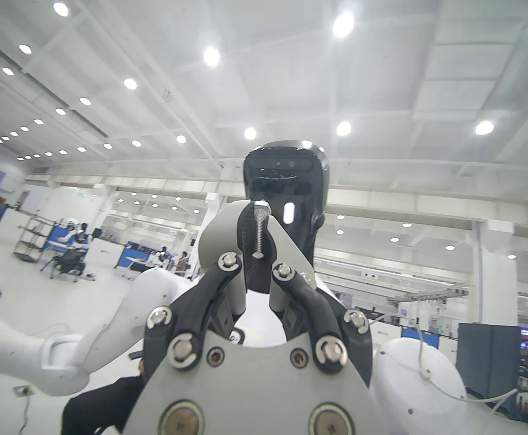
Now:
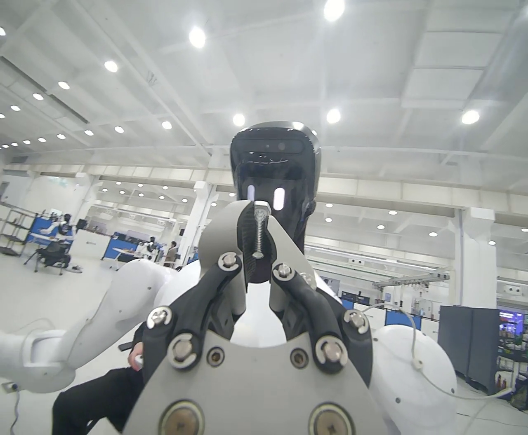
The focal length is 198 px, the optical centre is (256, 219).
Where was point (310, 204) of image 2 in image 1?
[319, 218]
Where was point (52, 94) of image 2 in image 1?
[74, 109]
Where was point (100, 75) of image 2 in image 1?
[119, 92]
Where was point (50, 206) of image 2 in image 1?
[68, 215]
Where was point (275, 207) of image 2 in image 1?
[285, 221]
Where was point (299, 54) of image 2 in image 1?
[309, 71]
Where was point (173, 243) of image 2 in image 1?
[184, 253]
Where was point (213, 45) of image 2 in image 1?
[226, 63]
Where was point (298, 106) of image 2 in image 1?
[308, 120]
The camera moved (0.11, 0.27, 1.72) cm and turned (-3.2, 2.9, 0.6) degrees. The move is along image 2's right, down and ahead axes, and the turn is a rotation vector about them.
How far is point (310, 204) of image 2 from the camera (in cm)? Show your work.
In image 1: (319, 218)
Lens distortion: small
Corrected for the turn = (319, 218) rotated by (3.2, -2.9, -0.6) degrees = (308, 206)
Parallax in x = 308 - 310 = -2 px, too small to triangulate
Estimated depth: about 35.3 cm
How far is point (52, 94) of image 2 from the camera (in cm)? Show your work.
In image 1: (74, 109)
Lens distortion: too large to triangulate
Estimated depth: about 478.5 cm
